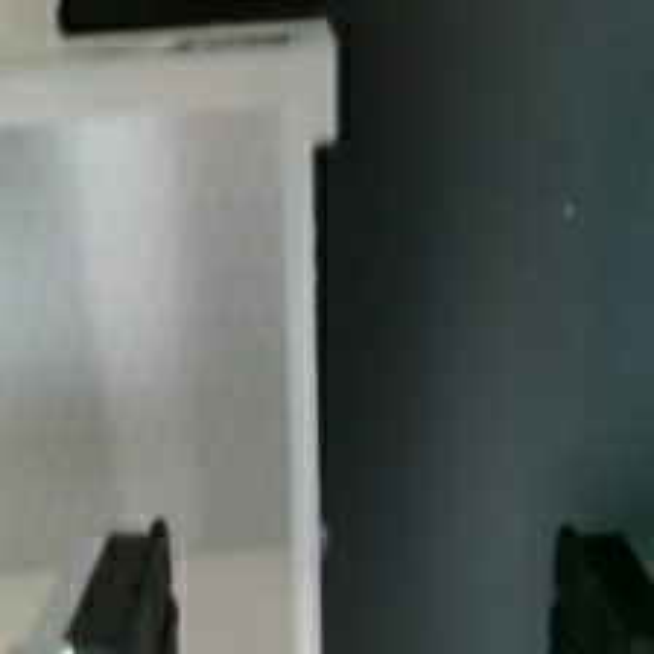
the camera and the spot at pixel <264, 80> more than 4.7 cm apart?
=> Yes.
What depth would a depth sensor at the camera report for the spot at pixel <421, 243>? (in cm) Leave out the unit.
=> 12.1
Where in the image do you see the white tray, and how far from the camera (in cm)?
=> <162, 322>, 12.1 cm
